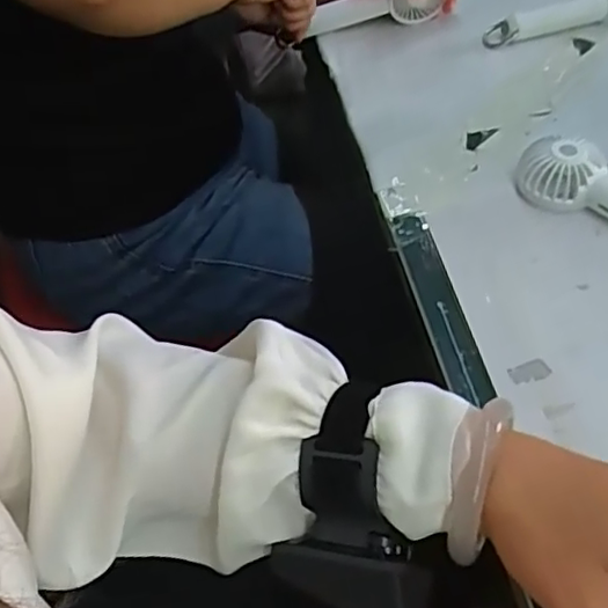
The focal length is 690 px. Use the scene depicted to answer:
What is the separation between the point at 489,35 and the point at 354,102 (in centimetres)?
15.3

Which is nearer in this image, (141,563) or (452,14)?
(141,563)

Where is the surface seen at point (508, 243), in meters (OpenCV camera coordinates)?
(0.139, -0.041, 0.470)

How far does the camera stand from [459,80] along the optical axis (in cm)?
59.4

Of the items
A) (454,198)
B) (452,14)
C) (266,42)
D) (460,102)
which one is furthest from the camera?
(266,42)

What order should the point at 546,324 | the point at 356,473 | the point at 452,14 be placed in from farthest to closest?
the point at 452,14
the point at 546,324
the point at 356,473

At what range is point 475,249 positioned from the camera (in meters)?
0.469

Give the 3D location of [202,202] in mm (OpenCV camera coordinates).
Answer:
(-105, -105, 699)

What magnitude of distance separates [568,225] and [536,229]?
2.0 centimetres

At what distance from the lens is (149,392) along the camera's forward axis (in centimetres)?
32.3

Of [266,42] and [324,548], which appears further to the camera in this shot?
[266,42]

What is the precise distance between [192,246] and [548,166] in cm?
36.1

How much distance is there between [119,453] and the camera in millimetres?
305

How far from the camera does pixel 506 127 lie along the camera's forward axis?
54.5cm

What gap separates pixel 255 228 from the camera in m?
0.704

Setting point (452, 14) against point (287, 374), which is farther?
point (452, 14)

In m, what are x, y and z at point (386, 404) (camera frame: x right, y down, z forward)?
(0.035, 0.043, 0.302)

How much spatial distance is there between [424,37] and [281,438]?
482mm

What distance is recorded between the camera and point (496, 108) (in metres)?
0.562

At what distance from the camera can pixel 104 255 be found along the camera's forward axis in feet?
2.209

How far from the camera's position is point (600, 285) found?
44.1cm

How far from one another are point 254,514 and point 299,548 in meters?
0.031
